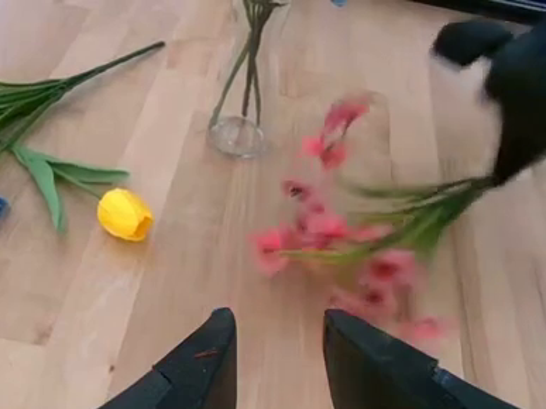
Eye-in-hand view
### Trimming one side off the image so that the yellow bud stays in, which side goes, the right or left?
Right.

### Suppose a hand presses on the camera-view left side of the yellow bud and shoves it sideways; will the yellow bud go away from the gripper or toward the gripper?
Toward the gripper.

